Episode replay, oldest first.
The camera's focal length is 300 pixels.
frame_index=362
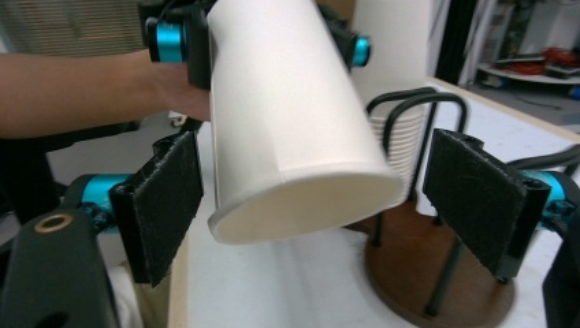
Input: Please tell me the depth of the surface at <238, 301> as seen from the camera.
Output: 22.2cm
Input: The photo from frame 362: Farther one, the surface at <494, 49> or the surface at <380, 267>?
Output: the surface at <494, 49>
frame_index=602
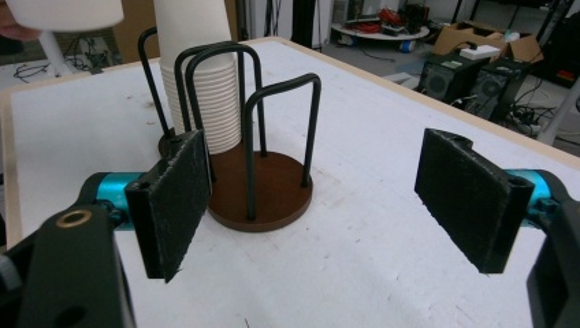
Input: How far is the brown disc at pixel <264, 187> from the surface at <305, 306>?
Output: 11.7cm
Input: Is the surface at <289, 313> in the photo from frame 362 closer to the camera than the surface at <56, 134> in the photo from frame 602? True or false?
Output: true
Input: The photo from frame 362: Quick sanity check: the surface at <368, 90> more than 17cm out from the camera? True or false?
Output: true
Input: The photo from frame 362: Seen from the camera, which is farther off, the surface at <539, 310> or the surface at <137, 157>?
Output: the surface at <137, 157>
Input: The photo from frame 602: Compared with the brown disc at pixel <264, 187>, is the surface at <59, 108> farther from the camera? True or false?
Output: true
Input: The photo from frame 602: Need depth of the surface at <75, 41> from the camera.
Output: 191.5cm
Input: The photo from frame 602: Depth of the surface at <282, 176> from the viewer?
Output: 30.3cm
